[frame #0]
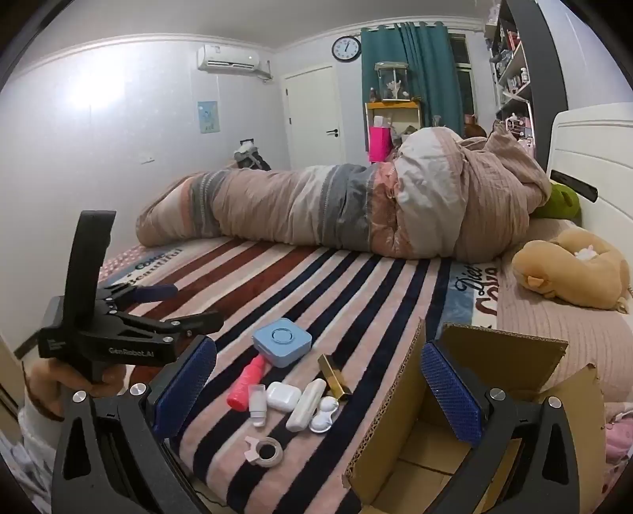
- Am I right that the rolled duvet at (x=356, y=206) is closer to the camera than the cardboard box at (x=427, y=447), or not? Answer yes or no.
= No.
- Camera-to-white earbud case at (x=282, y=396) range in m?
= 0.308
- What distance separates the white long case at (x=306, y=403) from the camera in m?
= 0.283
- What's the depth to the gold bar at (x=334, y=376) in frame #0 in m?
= 0.330
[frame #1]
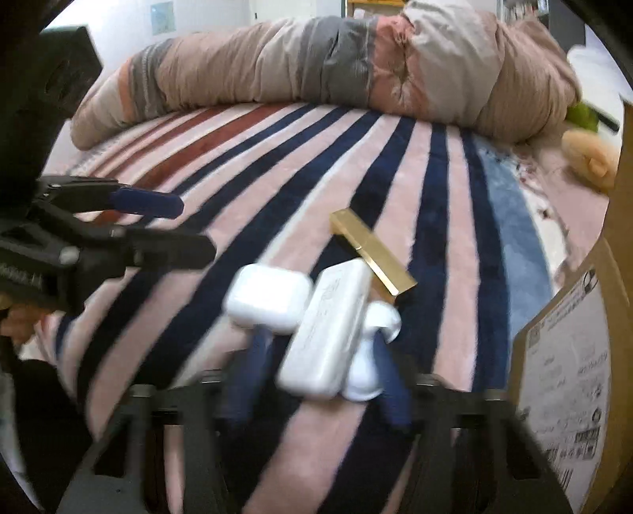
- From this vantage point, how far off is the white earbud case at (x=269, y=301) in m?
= 0.142
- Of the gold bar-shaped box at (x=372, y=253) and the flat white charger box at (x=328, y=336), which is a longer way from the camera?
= gold bar-shaped box
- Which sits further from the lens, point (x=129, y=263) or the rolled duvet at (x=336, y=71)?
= rolled duvet at (x=336, y=71)
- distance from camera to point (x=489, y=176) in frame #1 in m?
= 0.272
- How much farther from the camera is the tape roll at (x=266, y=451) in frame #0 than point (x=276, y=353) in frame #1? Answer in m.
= 0.104
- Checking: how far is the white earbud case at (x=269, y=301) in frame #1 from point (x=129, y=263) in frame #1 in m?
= 0.085
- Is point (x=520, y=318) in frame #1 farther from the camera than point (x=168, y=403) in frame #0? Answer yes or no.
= Yes.
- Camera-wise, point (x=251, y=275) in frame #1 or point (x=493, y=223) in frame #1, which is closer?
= point (x=251, y=275) in frame #1
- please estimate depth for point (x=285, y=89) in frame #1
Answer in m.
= 0.425
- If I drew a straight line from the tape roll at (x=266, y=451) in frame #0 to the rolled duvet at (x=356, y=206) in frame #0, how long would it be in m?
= 0.591
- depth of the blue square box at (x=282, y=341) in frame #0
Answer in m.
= 0.387
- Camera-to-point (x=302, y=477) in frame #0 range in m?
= 0.209
